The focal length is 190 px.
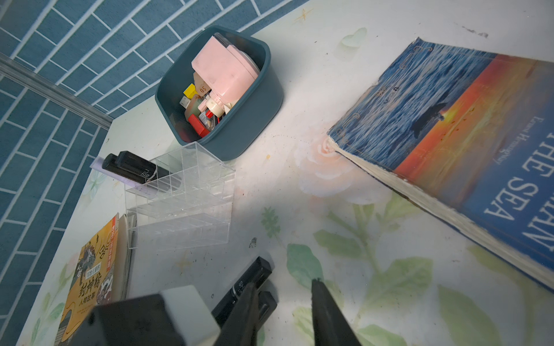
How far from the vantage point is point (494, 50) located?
0.611 feet

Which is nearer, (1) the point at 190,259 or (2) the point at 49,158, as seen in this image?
(1) the point at 190,259

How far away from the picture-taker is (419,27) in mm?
235

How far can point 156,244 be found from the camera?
307mm

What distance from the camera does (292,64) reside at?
317 millimetres

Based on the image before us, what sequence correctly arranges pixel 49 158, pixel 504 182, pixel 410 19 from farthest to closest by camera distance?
pixel 49 158, pixel 410 19, pixel 504 182

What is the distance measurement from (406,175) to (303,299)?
0.14 metres

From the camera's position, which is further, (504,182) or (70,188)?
(70,188)

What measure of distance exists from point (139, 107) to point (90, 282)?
1.400 ft

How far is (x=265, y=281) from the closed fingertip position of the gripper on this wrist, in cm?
11.9

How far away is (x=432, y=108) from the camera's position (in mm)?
179

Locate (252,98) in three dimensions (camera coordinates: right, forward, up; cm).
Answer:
(-3.4, 23.8, 9.2)

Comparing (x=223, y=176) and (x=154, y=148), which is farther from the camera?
(x=154, y=148)

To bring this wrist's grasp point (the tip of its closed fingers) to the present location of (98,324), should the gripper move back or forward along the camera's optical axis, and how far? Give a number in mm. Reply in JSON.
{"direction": "back", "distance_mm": 33}

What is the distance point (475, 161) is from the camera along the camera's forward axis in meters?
0.15

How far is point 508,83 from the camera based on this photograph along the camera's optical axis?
0.523 ft

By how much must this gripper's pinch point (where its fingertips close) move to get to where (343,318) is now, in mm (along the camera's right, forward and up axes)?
(22, -26, 5)

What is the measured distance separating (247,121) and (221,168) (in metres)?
0.07

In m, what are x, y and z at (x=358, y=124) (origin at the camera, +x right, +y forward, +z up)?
(0.082, 0.202, 0.053)

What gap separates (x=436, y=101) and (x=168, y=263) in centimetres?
36.7

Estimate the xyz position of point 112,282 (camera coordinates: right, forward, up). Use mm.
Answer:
(-248, 288, -142)

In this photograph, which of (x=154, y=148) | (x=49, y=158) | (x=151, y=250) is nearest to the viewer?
(x=151, y=250)

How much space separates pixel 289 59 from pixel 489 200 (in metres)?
0.31

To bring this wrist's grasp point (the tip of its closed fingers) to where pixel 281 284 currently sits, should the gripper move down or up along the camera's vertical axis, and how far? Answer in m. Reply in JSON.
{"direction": "down", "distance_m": 0.048}

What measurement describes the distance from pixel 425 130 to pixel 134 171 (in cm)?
31.9

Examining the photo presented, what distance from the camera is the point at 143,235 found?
1.077 ft

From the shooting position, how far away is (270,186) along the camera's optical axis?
24.7 cm
